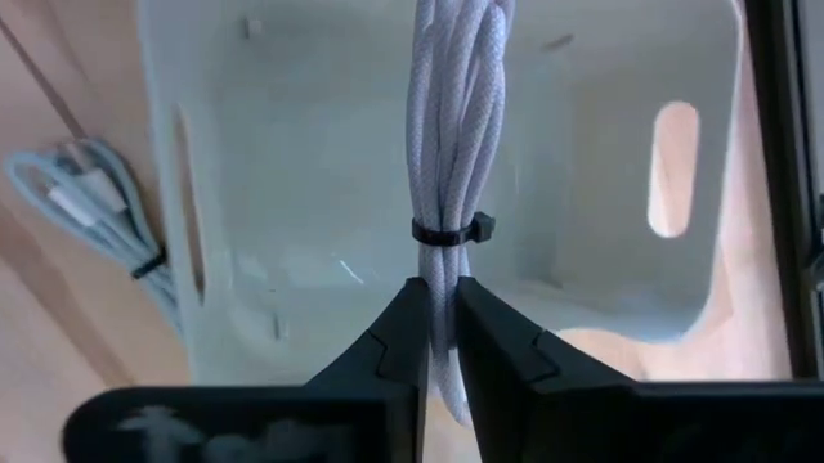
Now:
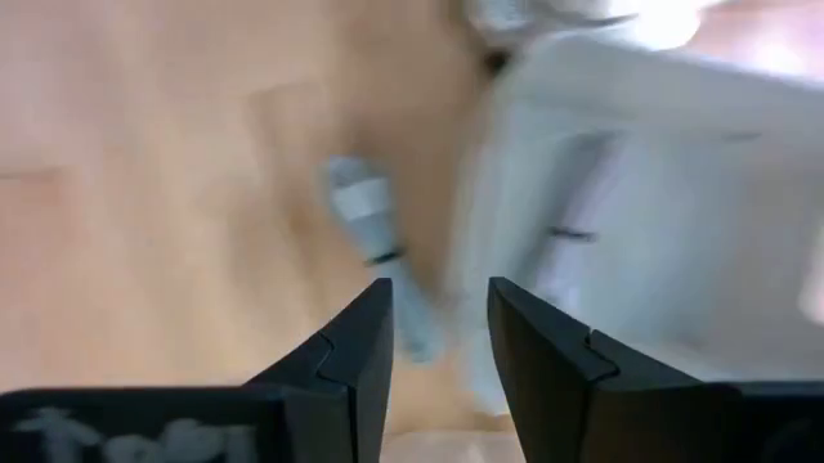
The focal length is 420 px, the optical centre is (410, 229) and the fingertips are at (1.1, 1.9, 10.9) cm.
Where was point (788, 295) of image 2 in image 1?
[635, 211]
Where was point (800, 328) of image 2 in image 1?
[653, 247]
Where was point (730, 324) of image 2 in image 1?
[589, 251]
